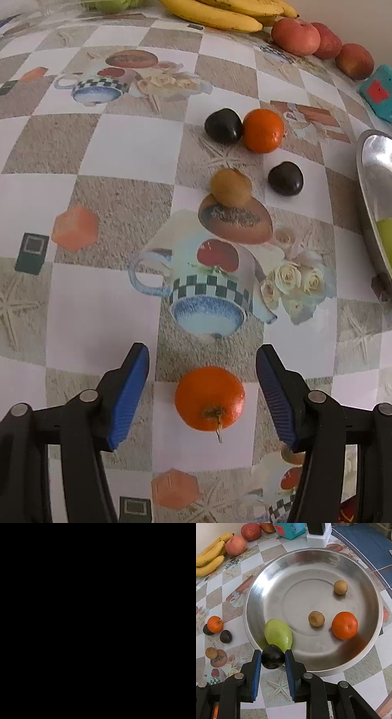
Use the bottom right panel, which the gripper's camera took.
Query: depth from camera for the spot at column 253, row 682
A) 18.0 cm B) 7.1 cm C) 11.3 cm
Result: B)
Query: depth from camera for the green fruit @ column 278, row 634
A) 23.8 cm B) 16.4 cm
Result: B)
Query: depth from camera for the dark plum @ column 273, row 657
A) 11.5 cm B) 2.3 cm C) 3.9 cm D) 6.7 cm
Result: A)
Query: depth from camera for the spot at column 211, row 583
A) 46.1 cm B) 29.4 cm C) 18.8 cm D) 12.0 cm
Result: B)
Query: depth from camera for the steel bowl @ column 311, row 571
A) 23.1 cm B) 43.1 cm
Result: A)
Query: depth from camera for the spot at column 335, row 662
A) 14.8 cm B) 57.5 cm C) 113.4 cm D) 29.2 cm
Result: A)
